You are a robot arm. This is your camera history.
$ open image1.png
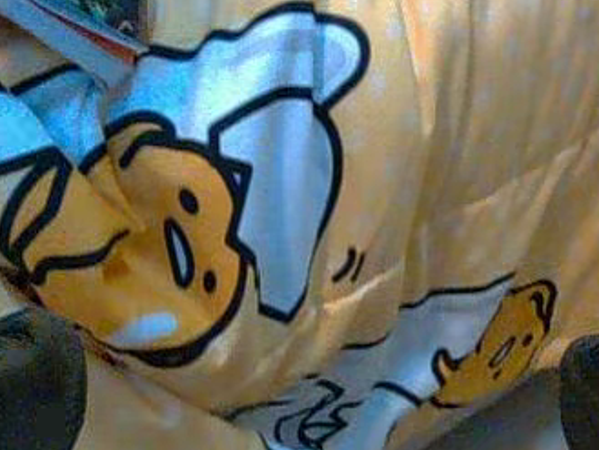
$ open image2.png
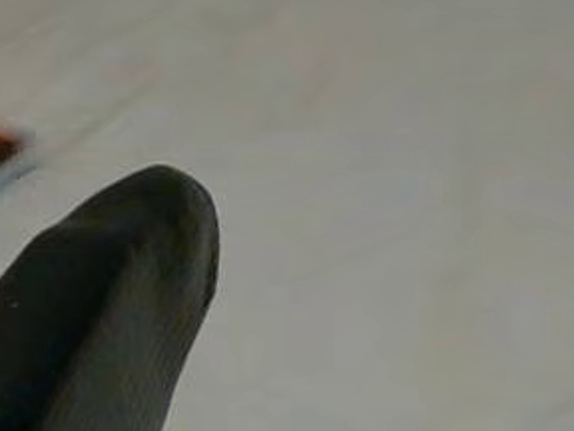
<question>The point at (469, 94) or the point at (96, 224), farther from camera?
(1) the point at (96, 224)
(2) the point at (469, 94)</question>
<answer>2</answer>
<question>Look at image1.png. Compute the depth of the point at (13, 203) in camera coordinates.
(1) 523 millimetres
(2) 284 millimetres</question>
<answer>2</answer>
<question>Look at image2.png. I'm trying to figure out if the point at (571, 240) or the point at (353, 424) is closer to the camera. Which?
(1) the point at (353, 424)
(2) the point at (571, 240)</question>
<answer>1</answer>
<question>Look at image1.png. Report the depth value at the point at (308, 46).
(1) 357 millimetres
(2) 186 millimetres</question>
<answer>1</answer>
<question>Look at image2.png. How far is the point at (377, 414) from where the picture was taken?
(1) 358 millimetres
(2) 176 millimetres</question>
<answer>1</answer>
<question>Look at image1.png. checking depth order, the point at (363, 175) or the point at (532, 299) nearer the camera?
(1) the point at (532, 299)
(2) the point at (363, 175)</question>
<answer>2</answer>
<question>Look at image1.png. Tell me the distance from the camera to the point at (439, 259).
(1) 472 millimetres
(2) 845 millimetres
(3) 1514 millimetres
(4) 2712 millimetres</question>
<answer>1</answer>
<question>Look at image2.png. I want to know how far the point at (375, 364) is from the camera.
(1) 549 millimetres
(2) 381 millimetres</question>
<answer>2</answer>
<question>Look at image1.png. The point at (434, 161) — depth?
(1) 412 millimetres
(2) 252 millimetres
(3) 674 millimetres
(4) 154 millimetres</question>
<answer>1</answer>
